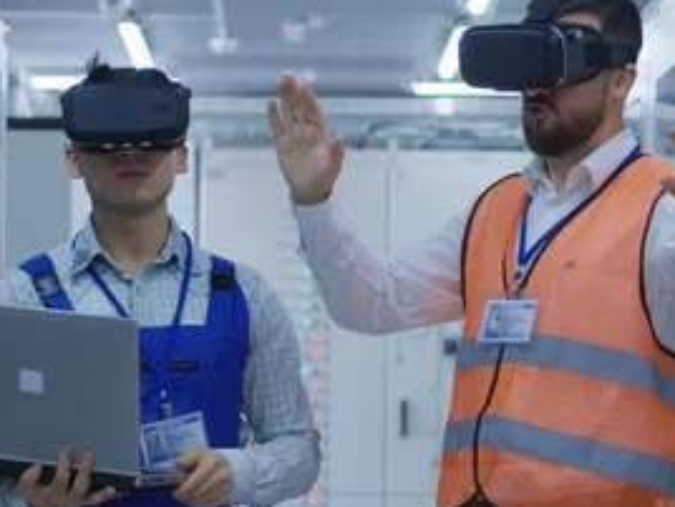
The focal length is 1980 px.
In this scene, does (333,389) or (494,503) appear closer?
(494,503)

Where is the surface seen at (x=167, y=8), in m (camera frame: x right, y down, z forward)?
(-0.89, -1.27, 10.37)

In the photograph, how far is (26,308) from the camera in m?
2.77

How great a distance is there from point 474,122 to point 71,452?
8638 millimetres

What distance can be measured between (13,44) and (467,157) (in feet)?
10.8

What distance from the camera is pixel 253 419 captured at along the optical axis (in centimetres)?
310

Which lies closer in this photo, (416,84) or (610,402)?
(610,402)

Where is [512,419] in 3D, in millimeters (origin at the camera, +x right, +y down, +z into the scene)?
(264, 250, 2968)

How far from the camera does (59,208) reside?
8.56 meters

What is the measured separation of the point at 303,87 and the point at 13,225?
5705 millimetres

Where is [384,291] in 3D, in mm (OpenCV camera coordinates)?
(76, 62, 3225)

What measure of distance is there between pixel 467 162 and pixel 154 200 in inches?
267

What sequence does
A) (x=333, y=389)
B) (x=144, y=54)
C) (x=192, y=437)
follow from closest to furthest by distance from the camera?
(x=192, y=437) → (x=333, y=389) → (x=144, y=54)

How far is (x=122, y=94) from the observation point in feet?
9.50

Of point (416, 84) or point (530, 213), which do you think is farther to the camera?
point (416, 84)

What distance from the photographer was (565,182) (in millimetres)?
3098

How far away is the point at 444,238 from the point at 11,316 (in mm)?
849

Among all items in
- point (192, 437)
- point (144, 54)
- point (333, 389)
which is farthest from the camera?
point (144, 54)

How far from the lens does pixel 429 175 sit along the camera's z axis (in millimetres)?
9643

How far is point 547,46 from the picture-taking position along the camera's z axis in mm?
2992

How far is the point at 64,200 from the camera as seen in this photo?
8.57 metres

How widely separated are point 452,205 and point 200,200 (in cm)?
125

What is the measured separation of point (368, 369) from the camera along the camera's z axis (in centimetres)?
957
